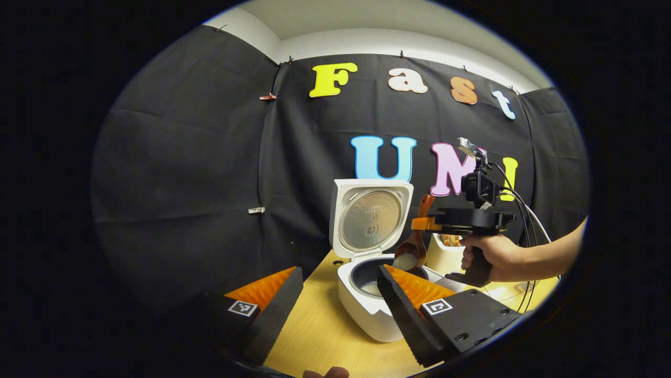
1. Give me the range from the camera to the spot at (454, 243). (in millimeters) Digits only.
473
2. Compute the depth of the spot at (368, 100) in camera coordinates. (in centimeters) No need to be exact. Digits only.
77
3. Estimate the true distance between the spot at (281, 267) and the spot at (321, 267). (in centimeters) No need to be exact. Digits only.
42
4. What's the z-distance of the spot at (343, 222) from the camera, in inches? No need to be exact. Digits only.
16
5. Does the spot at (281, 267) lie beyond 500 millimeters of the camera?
Yes.
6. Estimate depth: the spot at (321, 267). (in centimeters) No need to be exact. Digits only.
65
